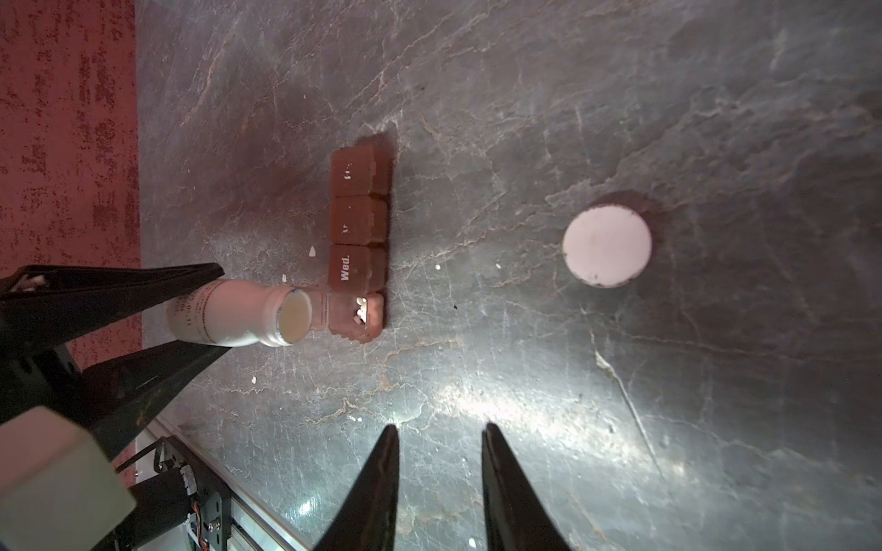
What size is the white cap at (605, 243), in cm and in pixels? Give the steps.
True size ≈ 3.1 cm
Edge pixels: (586, 210), (627, 281)
Size in pixels = √((627 − 586)² + (281 − 210)²) = 82 px
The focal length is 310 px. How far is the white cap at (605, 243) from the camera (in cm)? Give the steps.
Distance from the camera = focal length × true size / size in pixels = 310 × 3.1 / 82 = 11.7 cm
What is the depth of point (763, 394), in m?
0.109
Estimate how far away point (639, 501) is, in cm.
13.0
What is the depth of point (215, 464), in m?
0.379
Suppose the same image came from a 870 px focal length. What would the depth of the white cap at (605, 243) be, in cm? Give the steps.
Distance from the camera = focal length × true size / size in pixels = 870 × 3.1 / 82 = 32.9 cm
